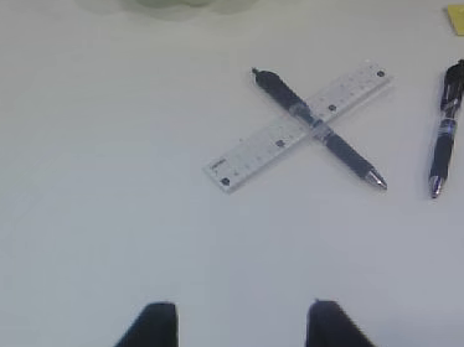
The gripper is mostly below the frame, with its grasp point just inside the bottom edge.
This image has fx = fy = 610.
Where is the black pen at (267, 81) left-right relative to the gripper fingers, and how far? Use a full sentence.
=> In the left-right direction, the black pen at (267, 81) is displaced from the claw by 2.4 centimetres right.
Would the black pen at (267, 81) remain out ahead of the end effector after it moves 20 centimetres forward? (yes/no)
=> Yes.
